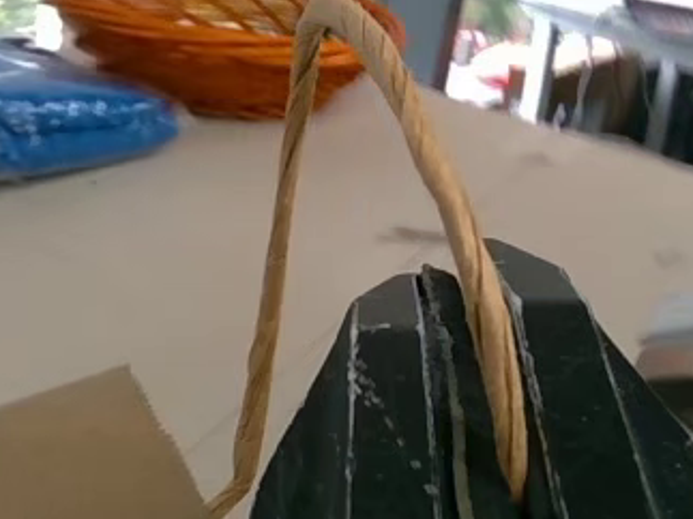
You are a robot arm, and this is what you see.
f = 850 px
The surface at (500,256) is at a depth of 8.1cm.
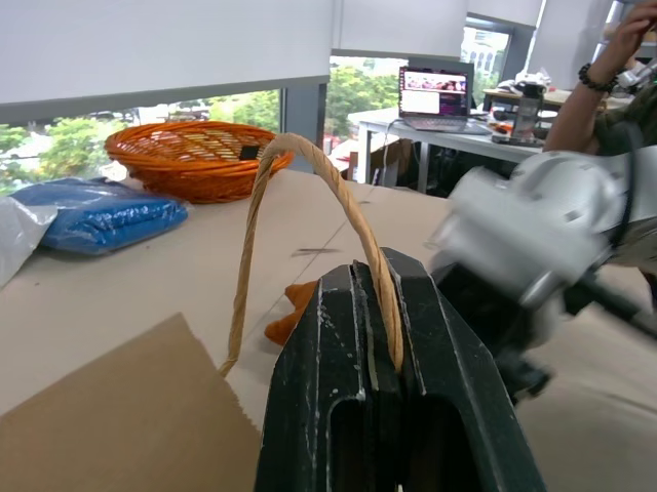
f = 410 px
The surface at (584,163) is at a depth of 20.8cm.
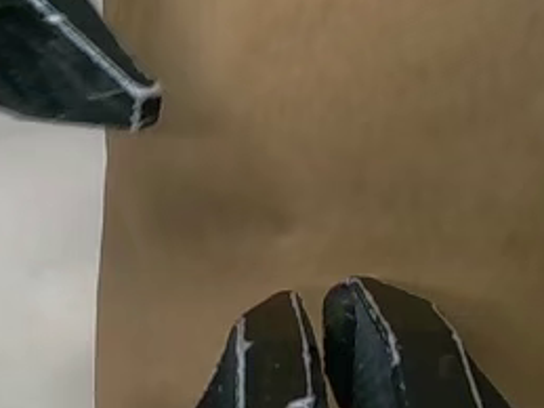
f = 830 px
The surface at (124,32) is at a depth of 10.7cm.
